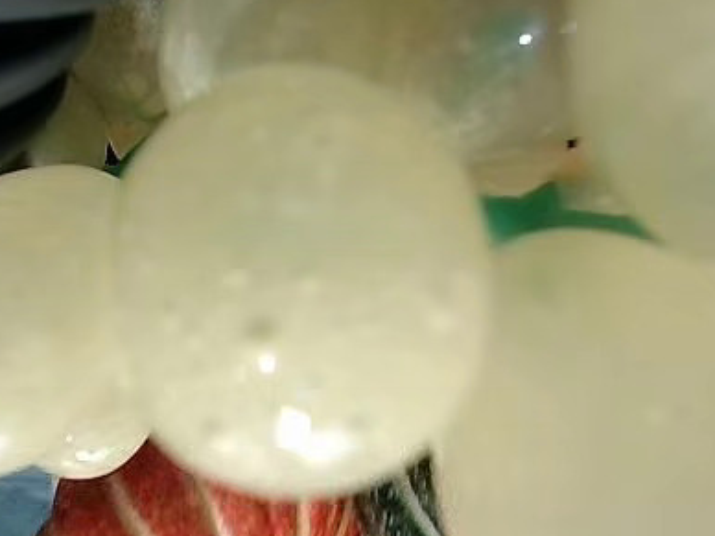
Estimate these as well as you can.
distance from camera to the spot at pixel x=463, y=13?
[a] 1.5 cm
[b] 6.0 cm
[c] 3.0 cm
b

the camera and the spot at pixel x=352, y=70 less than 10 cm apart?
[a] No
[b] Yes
b

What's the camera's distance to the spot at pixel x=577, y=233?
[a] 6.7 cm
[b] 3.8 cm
a

